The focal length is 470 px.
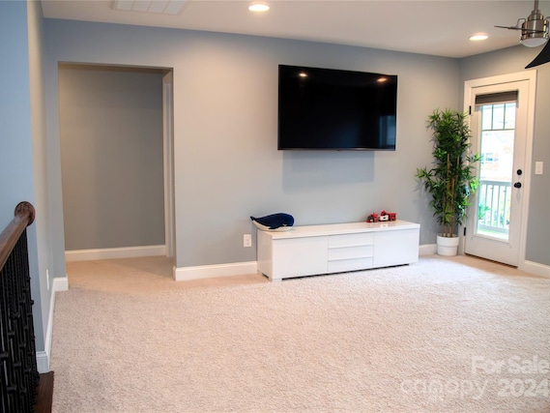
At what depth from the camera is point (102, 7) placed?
3696mm

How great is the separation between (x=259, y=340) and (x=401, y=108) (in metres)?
3.47

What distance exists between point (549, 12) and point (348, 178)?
2.34 meters

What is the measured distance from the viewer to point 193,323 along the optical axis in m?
3.47

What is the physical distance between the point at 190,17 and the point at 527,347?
3.58 m

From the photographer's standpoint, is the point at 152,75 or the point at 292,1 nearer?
the point at 292,1

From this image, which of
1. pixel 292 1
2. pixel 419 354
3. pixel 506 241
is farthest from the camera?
pixel 506 241

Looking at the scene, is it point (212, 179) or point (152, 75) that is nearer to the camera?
point (212, 179)

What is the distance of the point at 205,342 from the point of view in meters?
3.13

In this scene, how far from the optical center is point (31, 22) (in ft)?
8.78

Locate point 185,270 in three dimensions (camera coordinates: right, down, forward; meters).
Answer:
(-0.88, 0.62, 4.59)

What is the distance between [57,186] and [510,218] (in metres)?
4.64

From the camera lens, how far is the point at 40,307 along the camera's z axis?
2655 millimetres

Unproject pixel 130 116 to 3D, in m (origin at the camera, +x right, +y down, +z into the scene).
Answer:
(-1.68, -1.04, 5.44)

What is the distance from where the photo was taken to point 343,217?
530 cm

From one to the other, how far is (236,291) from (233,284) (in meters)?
0.22

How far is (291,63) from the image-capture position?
4.86 metres

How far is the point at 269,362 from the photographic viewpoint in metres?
2.87

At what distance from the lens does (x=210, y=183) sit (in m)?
4.63

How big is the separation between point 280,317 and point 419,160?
3038 mm

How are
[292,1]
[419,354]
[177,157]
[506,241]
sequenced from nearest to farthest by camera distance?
[419,354]
[292,1]
[177,157]
[506,241]

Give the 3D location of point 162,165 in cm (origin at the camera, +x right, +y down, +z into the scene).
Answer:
(-134, -49, 564)

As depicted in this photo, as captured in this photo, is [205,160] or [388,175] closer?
[205,160]
